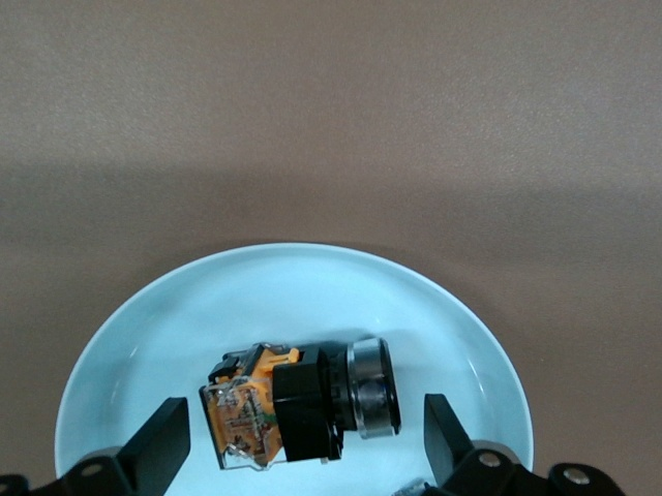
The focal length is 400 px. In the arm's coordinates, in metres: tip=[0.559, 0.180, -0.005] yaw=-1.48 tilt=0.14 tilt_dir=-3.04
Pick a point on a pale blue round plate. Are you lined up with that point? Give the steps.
Pale blue round plate: at (310, 289)
Spot straight below the gripper: (308, 403)
Offset right in the image ≈ 0.002 m
Offset up in the image ≈ 0.047 m
Image right, in the arm's axes = (cos(yaw), sin(yaw)) = (cos(-1.48), sin(-1.48)) = (0.091, -0.996)
Image up, in the arm's axes = (-sin(yaw), cos(yaw)) = (0.996, 0.091)
Move = offset right × image right + offset up × image up = 0.002 × (0.091, -0.996) + 0.047 × (0.996, 0.091) = (0.047, 0.002) m
Target = tip + move = (0.559, 0.180) + (0.047, 0.002) = (0.606, 0.182) m
Distance to move = √(0.047² + 0.002²) = 0.047 m
Lined up (within 0.02 m)? 0.047 ≥ 0.02, so no
